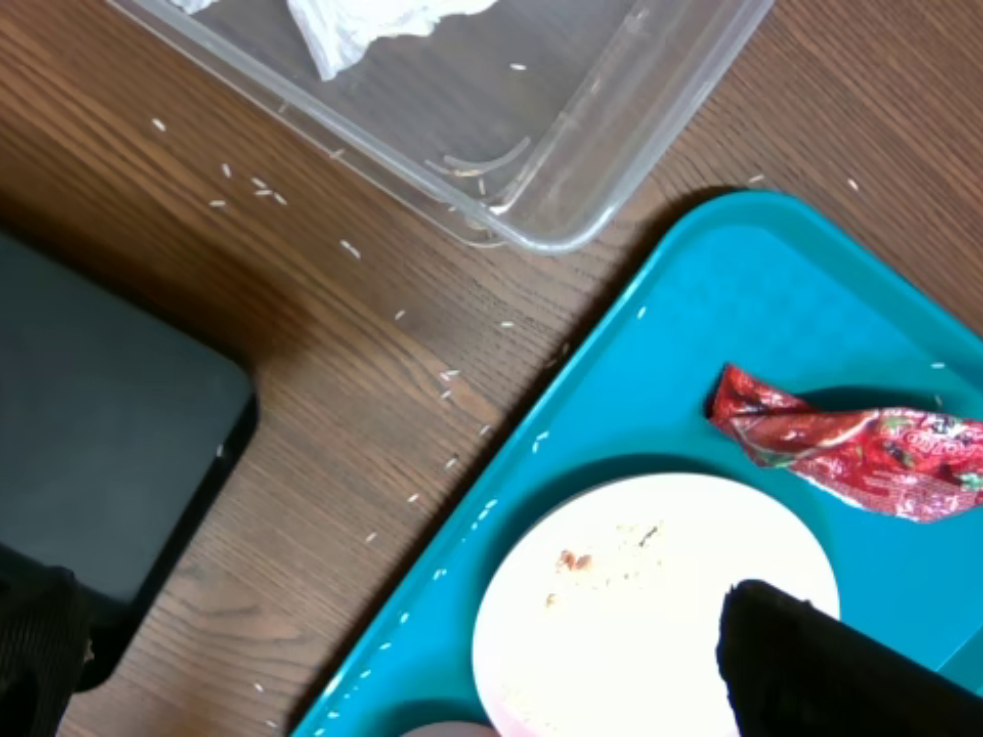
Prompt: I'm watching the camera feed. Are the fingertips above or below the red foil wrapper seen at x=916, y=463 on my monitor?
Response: Below

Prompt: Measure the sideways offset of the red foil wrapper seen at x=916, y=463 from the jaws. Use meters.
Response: Right by 0.235 meters

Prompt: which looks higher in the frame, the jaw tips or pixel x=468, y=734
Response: The jaw tips

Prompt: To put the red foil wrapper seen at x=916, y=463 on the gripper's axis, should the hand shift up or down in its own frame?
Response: Down

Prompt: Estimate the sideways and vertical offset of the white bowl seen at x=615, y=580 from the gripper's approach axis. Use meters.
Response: Right by 0.107 meters; down by 0.174 meters

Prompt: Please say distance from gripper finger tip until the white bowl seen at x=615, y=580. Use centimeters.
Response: ~27.7 centimeters

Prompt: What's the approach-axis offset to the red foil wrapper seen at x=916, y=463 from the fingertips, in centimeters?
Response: ~18.3 centimeters

